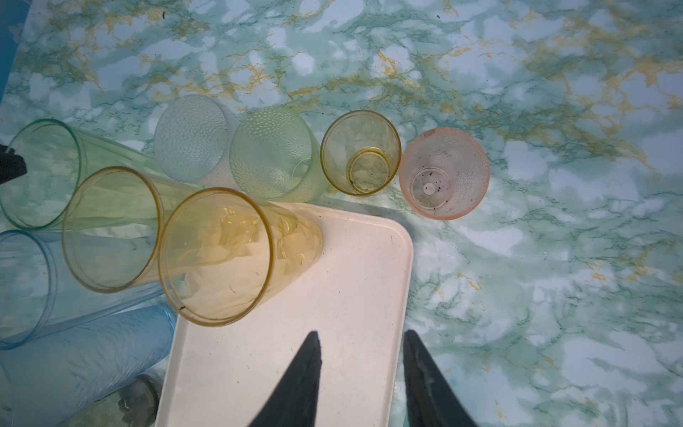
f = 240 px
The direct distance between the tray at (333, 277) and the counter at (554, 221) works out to 251 mm.
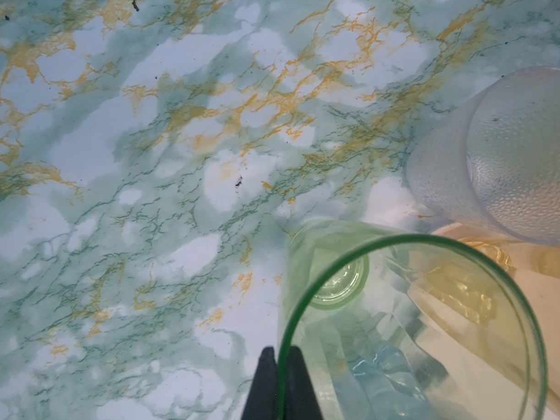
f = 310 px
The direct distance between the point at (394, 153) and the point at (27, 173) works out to 287 mm.
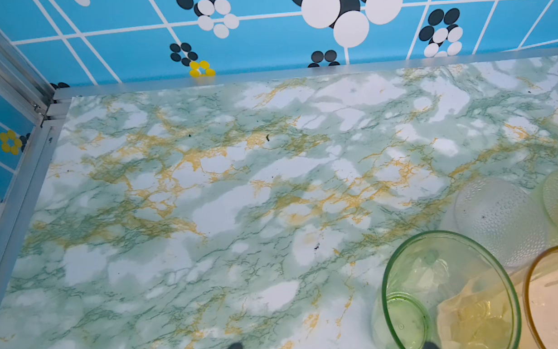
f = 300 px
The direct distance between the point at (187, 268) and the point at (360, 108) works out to 296 mm.
